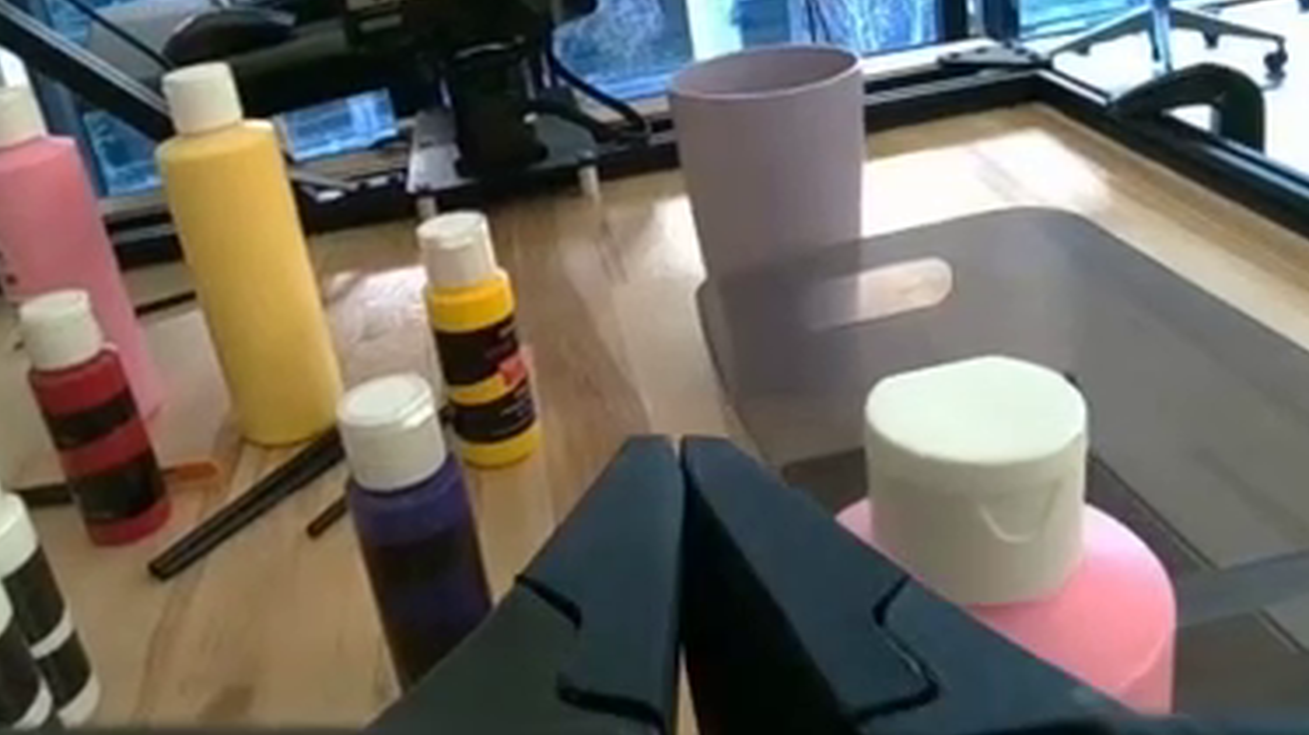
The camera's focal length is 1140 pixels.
approx. length of the tall yellow-orange bottle located at (222,162) (mm) = 166
the tall yellow-orange bottle located at (222,162) width (real) (mm) = 47
3D distance between the tall yellow-orange bottle located at (222,162) and the tall pink bottle located at (26,187) (mm) = 98
